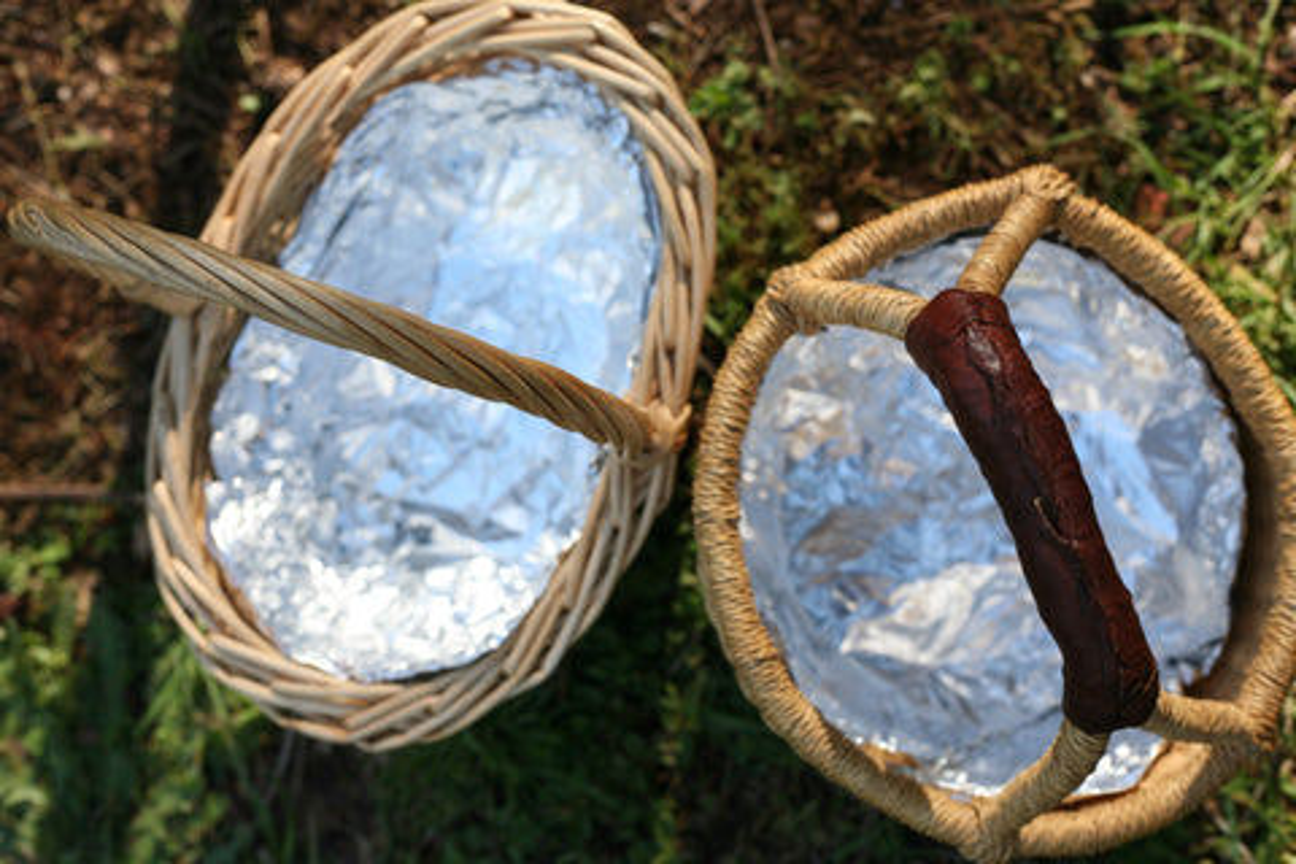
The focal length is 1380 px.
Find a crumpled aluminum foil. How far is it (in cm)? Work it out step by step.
Pixel: (414, 457)
Edges: (322, 668), (554, 74)
Span in the image = sqrt((554 - 322)**2 + (668 - 74)**2) = 638 px
Physical span ~ 30.7 cm
Distance from the camera = focal length * physical span / span in the image = 1380 * 30.7 / 638 = 66.4 cm
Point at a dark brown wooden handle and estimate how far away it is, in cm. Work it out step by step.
Pixel: (1040, 506)
Edges: (949, 295), (1132, 722)
Span in the image = sqrt((1132 - 949)**2 + (722 - 295)**2) = 465 px
Physical span ~ 14.6 cm
Distance from the camera = focal length * physical span / span in the image = 1380 * 14.6 / 465 = 43.3 cm
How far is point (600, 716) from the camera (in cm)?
69.9
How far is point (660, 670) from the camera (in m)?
0.697
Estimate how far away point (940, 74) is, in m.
0.700
